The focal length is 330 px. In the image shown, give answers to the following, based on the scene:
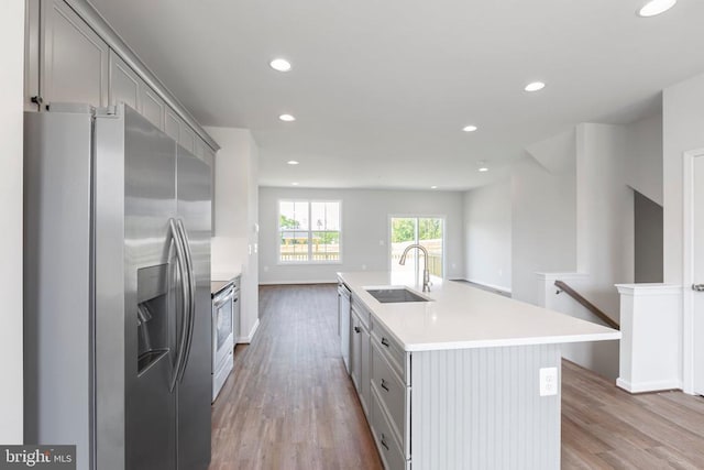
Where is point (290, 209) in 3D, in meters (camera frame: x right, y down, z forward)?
(-1.66, -0.69, 8.98)

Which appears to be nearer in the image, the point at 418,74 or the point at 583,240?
the point at 418,74

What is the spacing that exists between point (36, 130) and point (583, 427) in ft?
10.6

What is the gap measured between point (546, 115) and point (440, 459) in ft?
11.5

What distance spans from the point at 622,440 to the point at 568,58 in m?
2.61

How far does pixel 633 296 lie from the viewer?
9.13 ft

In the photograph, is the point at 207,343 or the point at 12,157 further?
the point at 207,343

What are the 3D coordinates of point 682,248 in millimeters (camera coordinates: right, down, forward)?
(2799, 112, 2789)

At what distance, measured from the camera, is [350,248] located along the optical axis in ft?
30.3

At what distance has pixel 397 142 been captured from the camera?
4.60 m

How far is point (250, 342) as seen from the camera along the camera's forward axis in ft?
13.2

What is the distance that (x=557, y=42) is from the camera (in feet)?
7.18

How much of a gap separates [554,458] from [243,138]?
4025 millimetres

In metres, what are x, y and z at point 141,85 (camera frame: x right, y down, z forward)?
(-1.39, -0.99, 2.17)

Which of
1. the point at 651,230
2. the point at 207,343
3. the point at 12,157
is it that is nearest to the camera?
the point at 12,157

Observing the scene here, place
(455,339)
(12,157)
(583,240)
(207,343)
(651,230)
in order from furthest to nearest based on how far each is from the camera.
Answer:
(651,230), (583,240), (207,343), (455,339), (12,157)

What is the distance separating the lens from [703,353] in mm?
2670

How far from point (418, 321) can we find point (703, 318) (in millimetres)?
2733

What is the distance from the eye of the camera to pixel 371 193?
30.6 feet

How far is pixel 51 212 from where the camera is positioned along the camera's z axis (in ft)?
3.15

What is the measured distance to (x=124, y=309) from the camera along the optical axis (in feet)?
3.28

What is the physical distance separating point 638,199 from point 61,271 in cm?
679

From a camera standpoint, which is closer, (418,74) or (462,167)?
(418,74)
